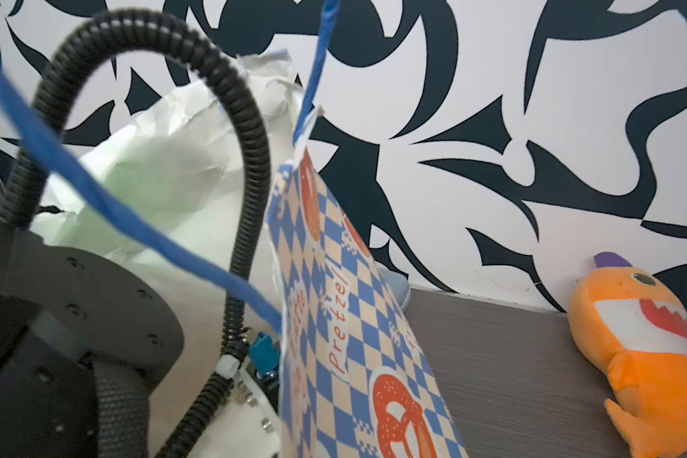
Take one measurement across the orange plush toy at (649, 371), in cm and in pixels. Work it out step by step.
Physical size ≈ 23.6 cm
Opposite edges: (598, 254), (685, 451)
Size in pixels = √((685 - 598)² + (451 - 254)²) = 215 px
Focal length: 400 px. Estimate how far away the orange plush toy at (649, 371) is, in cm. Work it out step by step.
Depth = focal length × physical size / size in pixels = 400 × 23.6 / 215 = 43.9 cm
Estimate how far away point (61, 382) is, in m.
0.12
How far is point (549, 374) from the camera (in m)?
0.45
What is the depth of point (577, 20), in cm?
41.3
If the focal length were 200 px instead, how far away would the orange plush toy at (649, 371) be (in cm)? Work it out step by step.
Depth = focal length × physical size / size in pixels = 200 × 23.6 / 215 = 22.0 cm
